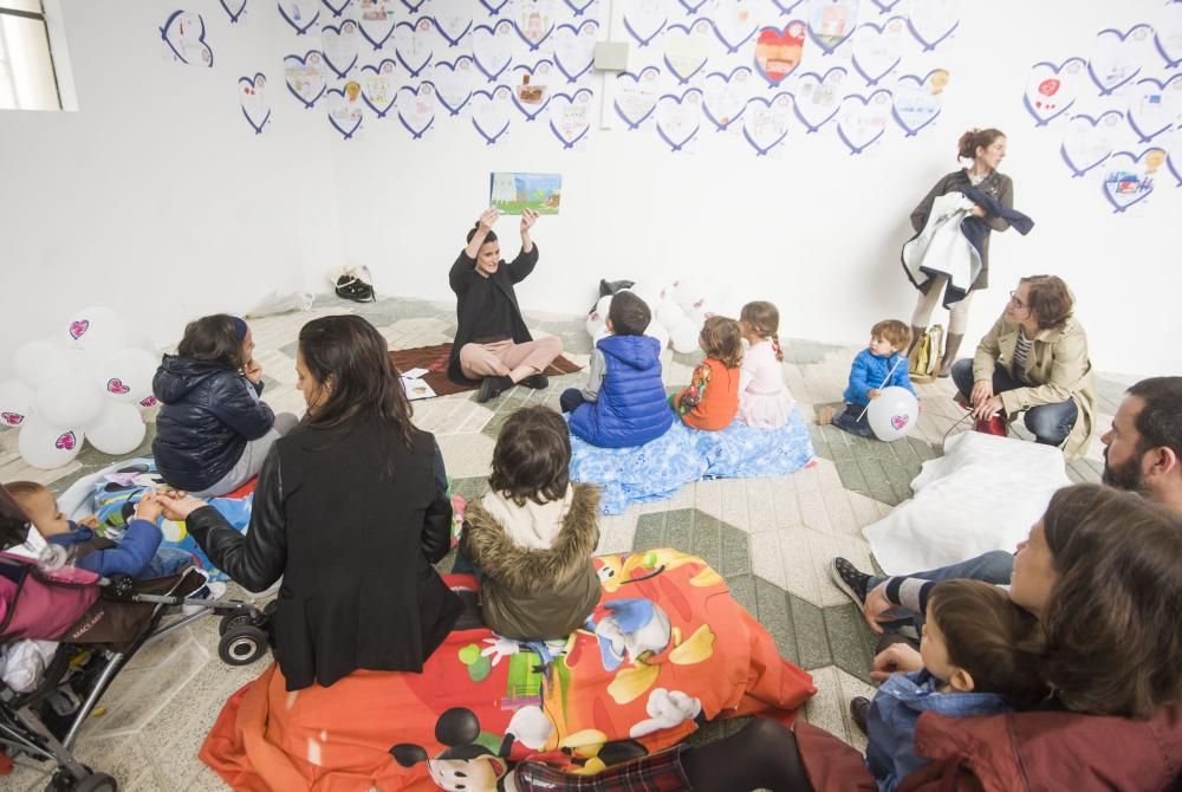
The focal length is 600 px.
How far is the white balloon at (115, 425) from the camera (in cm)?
309.4
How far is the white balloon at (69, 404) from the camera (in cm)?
285.4
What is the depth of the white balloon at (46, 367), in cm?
289.8
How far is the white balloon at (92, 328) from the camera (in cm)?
310.2
